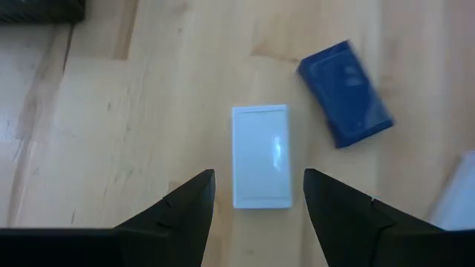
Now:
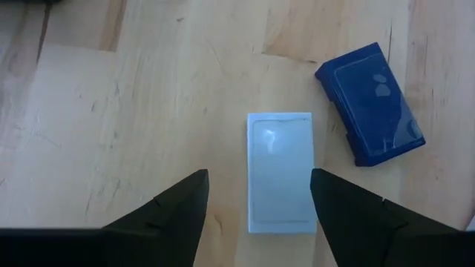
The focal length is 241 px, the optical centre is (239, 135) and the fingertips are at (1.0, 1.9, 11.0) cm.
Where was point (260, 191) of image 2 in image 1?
[243, 172]
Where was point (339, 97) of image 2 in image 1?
[316, 89]
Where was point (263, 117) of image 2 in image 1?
[245, 110]
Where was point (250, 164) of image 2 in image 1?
[234, 149]
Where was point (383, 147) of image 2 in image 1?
[356, 129]
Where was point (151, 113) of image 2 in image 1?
[157, 110]
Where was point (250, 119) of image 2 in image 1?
[234, 111]
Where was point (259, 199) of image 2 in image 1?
[243, 178]
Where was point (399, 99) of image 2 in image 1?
[367, 87]
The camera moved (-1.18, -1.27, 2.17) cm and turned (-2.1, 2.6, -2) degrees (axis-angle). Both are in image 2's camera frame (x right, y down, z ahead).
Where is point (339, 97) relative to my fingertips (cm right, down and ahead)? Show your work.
In image 1: (316, 89)
Lens distortion: small
Corrected for the turn = (316, 89) rotated by (2.1, -2.6, 2) degrees = (306, 83)
Parallax in x = 306 - 339 = -33 px
Pixels from centre = 306 - 239 = 67 px
Depth = (focal length * move right - pixels from centre * move ahead) / parallax = (241 * (-1.18) - 67 * 2.17) / (-33) = (-284.38 - 145.39) / (-33) = -429.77 / (-33) = 13.0 cm
Right of the camera = (x - centre x) * depth / focal length = (339 - 239) * 13.0 / 241 = 5.4 cm
Down from the camera = (y - centre y) * depth / focal length = (97 - 135) * 13.0 / 241 = -2.0 cm
From the fingertips = (right, down, depth) - fingertips = (5.4, -2.0, 13.0) - (1.0, 1.9, 11.0) = (4.4, -3.9, 2.0) cm
Between the fingers? no
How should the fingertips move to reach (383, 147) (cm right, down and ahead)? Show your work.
In image 1: (356, 129)
Lens distortion: small
Corrected for the turn = (356, 129) rotated by (2.1, -2.6, 2) degrees = (343, 124)
Parallax in x = 343 - 383 = -40 px
Pixels from centre = 343 - 239 = 104 px
Depth = (focal length * move right - pixels from centre * move ahead) / parallax = (241 * (-1.18) - 104 * 2.17) / (-40) = (-284.38 - 225.68) / (-40) = -510.06 / (-40) = 12.8 cm
Right of the camera = (x - centre x) * depth / focal length = (383 - 239) * 12.8 / 241 = 7.6 cm
Down from the camera = (y - centre y) * depth / focal length = (147 - 135) * 12.8 / 241 = 0.6 cm
From the fingertips = (right, down, depth) - fingertips = (7.6, 0.6, 12.8) - (1.0, 1.9, 11.0) = (6.6, -1.3, 1.8) cm
Between the fingers? no
